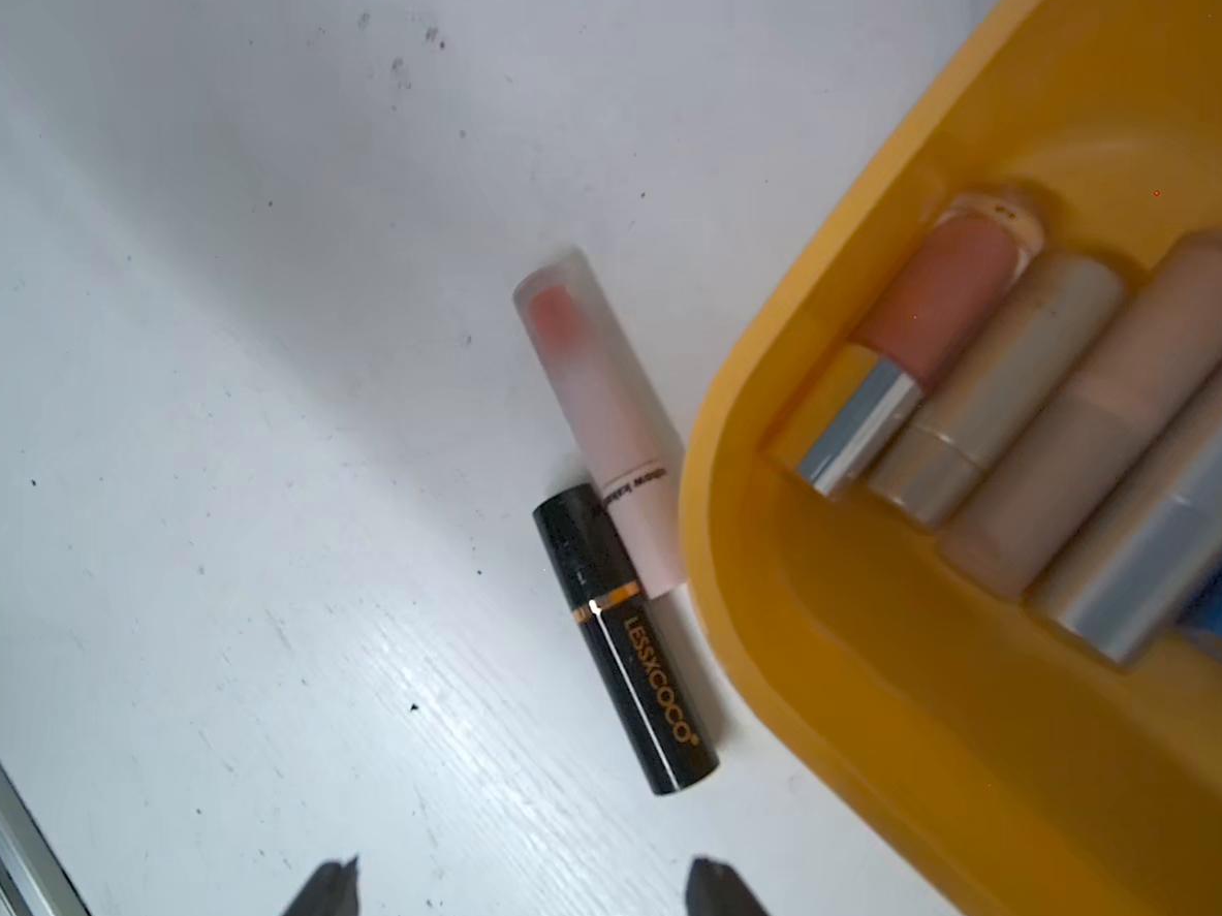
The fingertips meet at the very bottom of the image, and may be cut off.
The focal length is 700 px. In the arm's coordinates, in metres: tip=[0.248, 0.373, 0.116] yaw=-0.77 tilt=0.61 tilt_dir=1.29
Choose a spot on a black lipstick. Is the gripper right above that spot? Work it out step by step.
Black lipstick: pixel (622, 635)
Going straight down, the gripper lands at: (625, 737)
Error right in the image ≈ 0.000 m
Error up in the image ≈ 0.025 m
Image right, in the arm's axes = (cos(yaw), sin(yaw)) = (cos(-0.77), sin(-0.77)) = (0.718, -0.696)
Image up, in the arm's axes = (-sin(yaw), cos(yaw)) = (0.696, 0.718)
Move = error right × image right + error up × image up = 0.000 × (0.718, -0.696) + 0.025 × (0.696, 0.718) = (0.017, 0.018) m
Goal = tip + move = (0.248, 0.373) + (0.017, 0.018) = (0.265, 0.391) m
Distance to move = √(0.017² + 0.018²) = 0.025 m
Lined up (within 0.02 m)? 0.025 ≥ 0.02, so no
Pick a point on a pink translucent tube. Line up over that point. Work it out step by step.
Pink translucent tube: pixel (603, 417)
Going straight down, the gripper lands at: (625, 737)
Error right in the image ≈ -0.005 m
Error up in the image ≈ 0.080 m
Image right, in the arm's axes = (cos(yaw), sin(yaw)) = (cos(-0.77), sin(-0.77)) = (0.718, -0.696)
Image up, in the arm's axes = (-sin(yaw), cos(yaw)) = (0.696, 0.718)
Move = error right × image right + error up × image up = -0.005 × (0.718, -0.696) + 0.080 × (0.696, 0.718) = (0.052, 0.061) m
Goal = tip + move = (0.248, 0.373) + (0.052, 0.061) = (0.300, 0.434) m
Distance to move = √(0.052² + 0.061²) = 0.080 m
Lined up before moving (within 0.02 m)? 0.080 ≥ 0.02, so no
